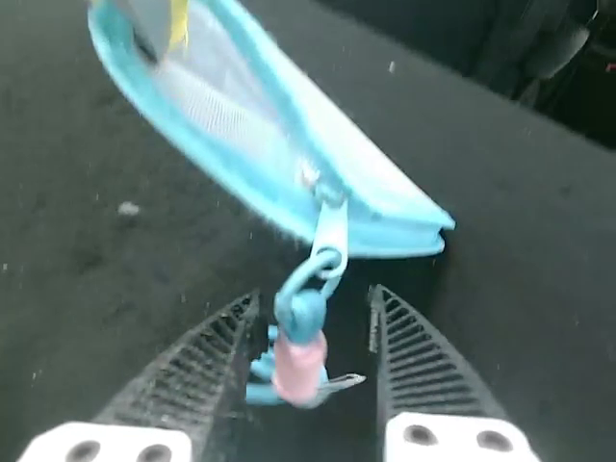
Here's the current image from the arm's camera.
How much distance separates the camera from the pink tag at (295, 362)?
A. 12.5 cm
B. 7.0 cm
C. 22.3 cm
A.
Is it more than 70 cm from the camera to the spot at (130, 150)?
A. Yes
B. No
B.
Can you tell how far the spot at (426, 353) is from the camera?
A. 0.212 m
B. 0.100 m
B.
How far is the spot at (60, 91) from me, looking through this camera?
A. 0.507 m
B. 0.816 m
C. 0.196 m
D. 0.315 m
D.
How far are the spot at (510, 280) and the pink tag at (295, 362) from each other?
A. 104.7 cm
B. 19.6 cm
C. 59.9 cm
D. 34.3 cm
B.
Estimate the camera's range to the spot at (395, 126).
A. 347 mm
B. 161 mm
A.
